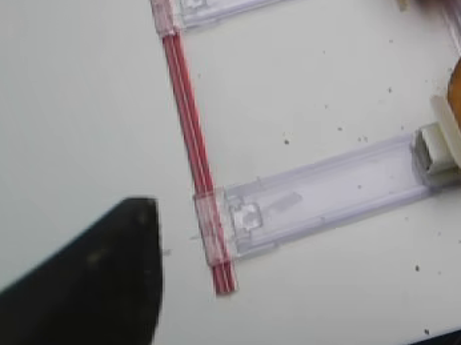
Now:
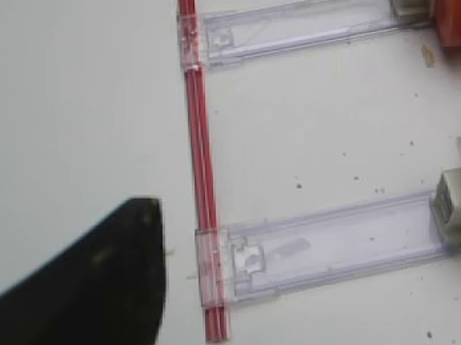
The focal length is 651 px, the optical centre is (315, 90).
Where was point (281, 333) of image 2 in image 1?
[284, 281]
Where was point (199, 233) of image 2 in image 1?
[197, 198]
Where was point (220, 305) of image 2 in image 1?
[225, 261]
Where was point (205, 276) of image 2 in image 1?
[208, 236]
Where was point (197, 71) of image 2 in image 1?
[174, 35]
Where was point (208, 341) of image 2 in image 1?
[217, 294]
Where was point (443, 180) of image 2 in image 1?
[420, 135]
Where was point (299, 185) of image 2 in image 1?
[286, 141]
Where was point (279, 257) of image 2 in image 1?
[274, 213]
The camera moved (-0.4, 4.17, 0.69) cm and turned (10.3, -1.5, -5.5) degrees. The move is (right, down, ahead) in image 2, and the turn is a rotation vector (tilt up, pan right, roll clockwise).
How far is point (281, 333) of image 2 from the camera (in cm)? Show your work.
Same point in image 1: (284, 281)
Lens distortion: small
Corrected for the turn = (284, 281) rotated by (-10.3, 1.5, 5.5) degrees = (274, 413)
Parallax in y = 413 - 333 = 80 px
Pixels from centre = 413 - 90 = 323 px
Depth = (focal length * move down - pixels from centre * move ahead) / parallax = (651 * 4.17 - 323 * 0.69) / 80 = (2714.67 - 222.87) / 80 = 2491.8 / 80 = 31.1 cm
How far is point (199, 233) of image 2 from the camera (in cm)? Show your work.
Same point in image 1: (197, 198)
Lens distortion: small
Corrected for the turn = (197, 198) rotated by (-10.3, 1.5, 5.5) degrees = (194, 311)
Parallax in y = 311 - 233 = 78 px
Pixels from centre = 311 - 90 = 221 px
Depth = (focal length * move down - pixels from centre * move ahead) / parallax = (651 * 4.17 - 221 * 0.69) / 78 = (2714.67 - 152.49) / 78 = 2562.18 / 78 = 32.8 cm
